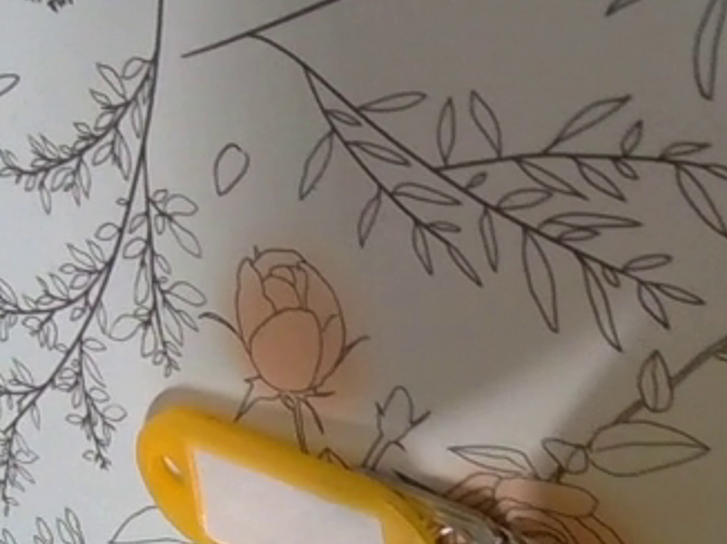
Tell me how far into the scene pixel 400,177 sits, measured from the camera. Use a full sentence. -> By my estimate, pixel 400,177 is 9.0 centimeters from the camera.
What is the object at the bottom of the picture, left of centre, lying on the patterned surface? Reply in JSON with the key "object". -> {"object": "key tag"}
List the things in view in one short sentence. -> A yellow tag with a white label and a bit of metal lies on a pale surface printed with flowers, leaves and branches.
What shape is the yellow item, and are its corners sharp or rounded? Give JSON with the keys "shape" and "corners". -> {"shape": "oblong", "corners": "rounded"}
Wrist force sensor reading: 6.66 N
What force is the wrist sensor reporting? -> 6.66 N
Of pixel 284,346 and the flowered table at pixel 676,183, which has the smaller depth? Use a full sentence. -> Of pixel 284,346 and the flowered table at pixel 676,183, the one in front from the camera's view is the flowered table at pixel 676,183.
